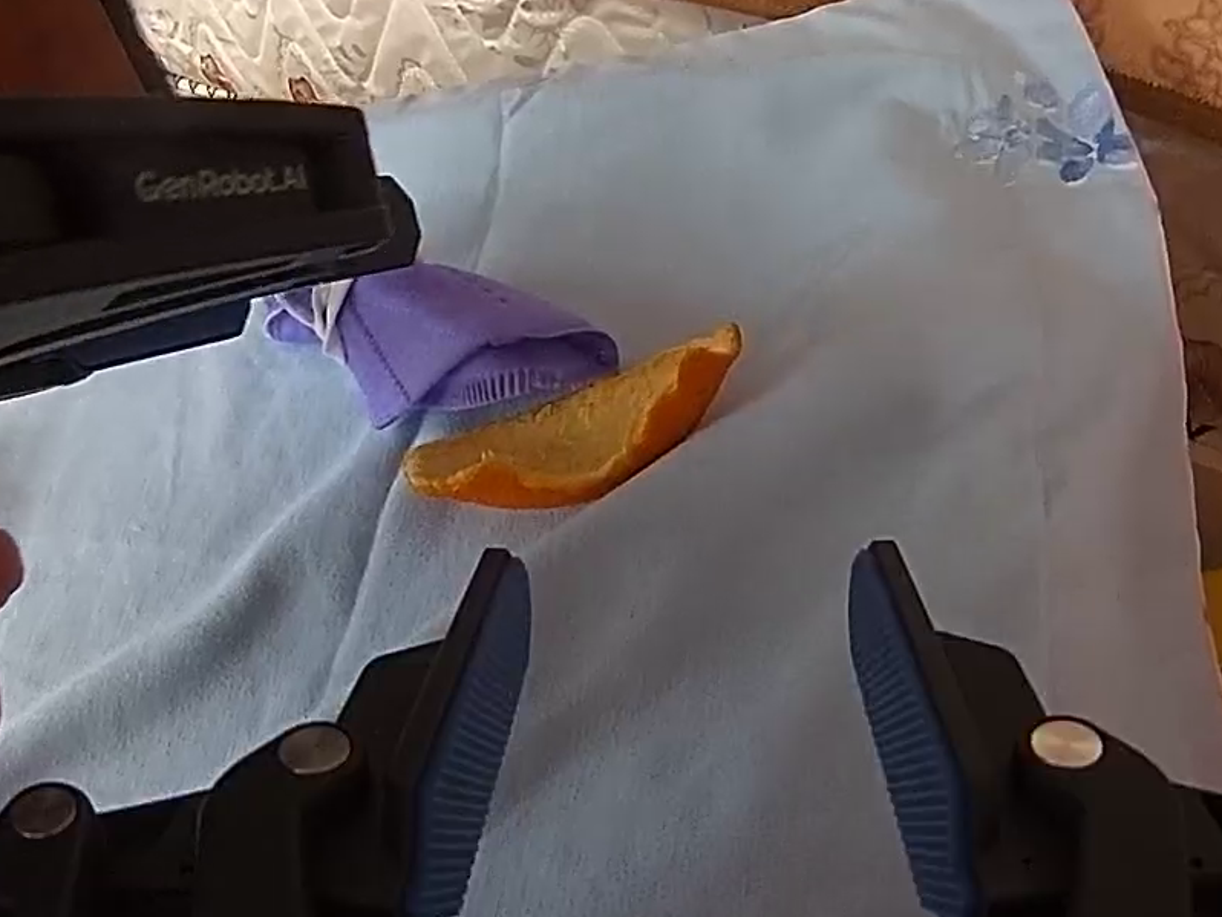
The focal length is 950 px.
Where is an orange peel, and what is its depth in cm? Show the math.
Location: (578, 427)
Endpoints: (438, 500), (722, 387)
Span in the image = √((722 - 438)² + (500 - 387)²) = 306 px
Actual span ≈ 5.8 cm
Distance = focal length · actual span / span in the image = 950 · 5.8 / 306 = 18.0 cm
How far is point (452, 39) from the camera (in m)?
0.504
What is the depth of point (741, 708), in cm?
14.7
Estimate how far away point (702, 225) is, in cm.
22.8
